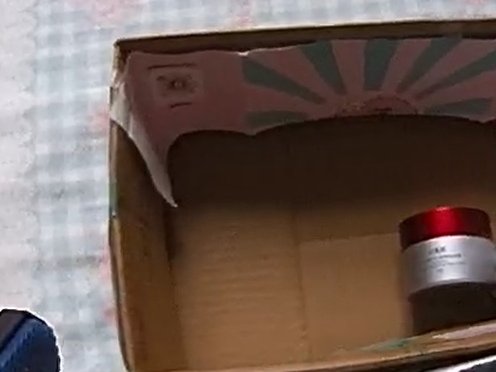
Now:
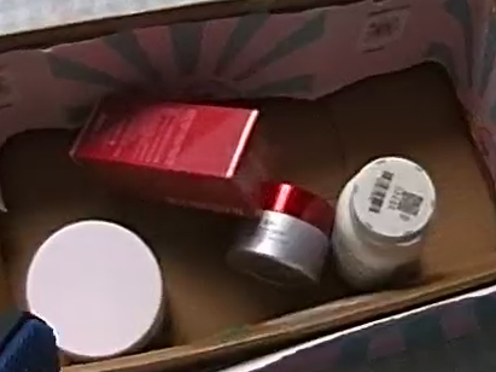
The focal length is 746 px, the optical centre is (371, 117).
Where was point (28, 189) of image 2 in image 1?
[199, 187]
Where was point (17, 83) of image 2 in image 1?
[202, 83]
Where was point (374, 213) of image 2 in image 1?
out of view
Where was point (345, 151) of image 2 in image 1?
out of view
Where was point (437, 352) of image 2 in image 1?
out of view
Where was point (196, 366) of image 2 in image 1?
out of view
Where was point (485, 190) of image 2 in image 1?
out of view
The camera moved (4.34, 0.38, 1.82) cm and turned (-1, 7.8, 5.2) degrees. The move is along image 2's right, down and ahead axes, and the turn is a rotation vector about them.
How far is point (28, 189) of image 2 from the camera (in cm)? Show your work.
Match in image 1: (199, 187)
Lens distortion: too large to triangulate
Depth ≈ 41.4 cm
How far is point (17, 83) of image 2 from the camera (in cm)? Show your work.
Match in image 1: (202, 83)
Lens distortion: too large to triangulate
Depth ≈ 37.9 cm
